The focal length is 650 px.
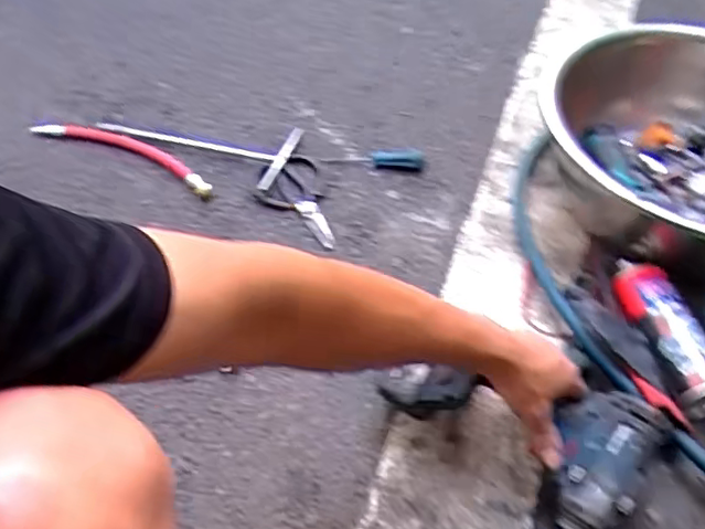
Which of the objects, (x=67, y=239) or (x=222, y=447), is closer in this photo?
(x=67, y=239)

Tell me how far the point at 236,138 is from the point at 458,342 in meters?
0.612

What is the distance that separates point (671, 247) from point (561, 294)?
0.134 m

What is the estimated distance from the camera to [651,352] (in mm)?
679

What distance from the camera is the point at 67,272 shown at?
25.8 centimetres

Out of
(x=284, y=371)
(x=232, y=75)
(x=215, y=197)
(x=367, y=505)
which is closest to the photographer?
(x=367, y=505)

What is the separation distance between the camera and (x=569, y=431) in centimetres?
59.7

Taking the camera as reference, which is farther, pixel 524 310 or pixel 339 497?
pixel 524 310

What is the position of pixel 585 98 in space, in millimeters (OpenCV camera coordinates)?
(341, -242, 939)

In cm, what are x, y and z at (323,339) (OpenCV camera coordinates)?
(-1.8, 4.7, 41.4)

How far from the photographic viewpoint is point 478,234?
83.6 centimetres

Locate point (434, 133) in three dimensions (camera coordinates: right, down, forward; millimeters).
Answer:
(121, -194, 955)

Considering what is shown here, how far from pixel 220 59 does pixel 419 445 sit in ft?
2.513

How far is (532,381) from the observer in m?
0.552

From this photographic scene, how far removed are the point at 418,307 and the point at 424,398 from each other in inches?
7.18

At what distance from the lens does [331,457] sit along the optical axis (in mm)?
656

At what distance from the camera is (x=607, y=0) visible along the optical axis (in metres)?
1.206

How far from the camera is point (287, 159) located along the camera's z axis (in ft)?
3.019

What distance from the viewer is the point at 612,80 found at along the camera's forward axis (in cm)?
90.7

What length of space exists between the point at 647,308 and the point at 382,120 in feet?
1.584

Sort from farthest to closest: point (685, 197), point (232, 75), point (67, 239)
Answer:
point (232, 75) → point (685, 197) → point (67, 239)

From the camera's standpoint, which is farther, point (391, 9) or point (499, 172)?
point (391, 9)

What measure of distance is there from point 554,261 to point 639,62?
12.06 inches
